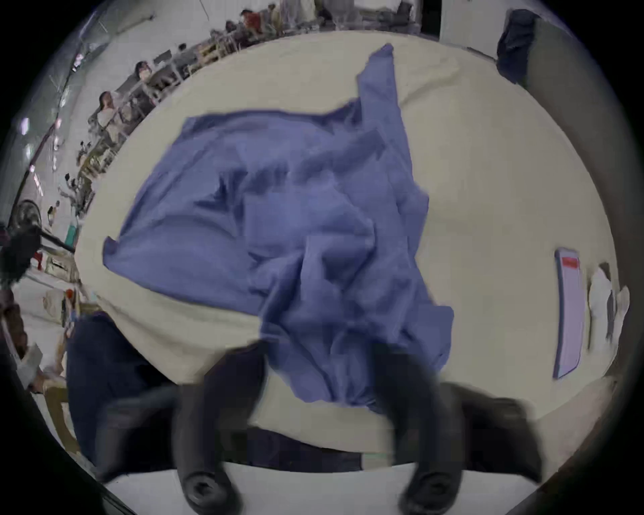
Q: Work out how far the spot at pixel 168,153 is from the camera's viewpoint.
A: ~272 mm
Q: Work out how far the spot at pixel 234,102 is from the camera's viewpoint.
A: ~279 mm
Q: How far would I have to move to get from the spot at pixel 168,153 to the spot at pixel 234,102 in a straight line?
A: ~174 mm
